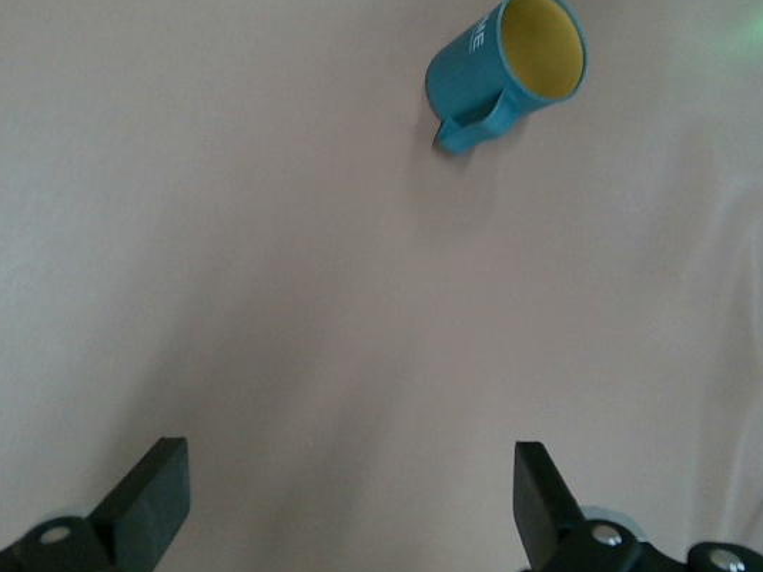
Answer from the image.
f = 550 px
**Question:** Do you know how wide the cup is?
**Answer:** About 7 cm.

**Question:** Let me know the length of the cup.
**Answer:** Around 12 cm long.

